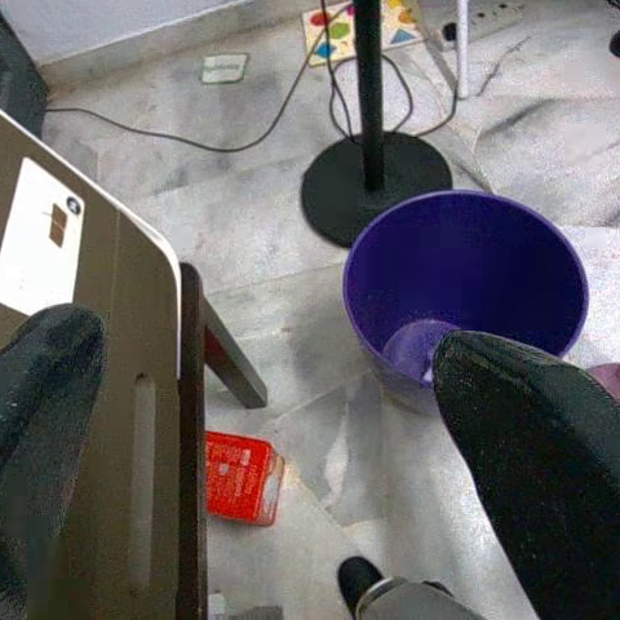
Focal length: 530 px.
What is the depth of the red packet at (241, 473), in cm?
72.6
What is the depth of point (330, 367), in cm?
89.9
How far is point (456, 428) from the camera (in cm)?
9.6
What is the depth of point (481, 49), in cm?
110.4
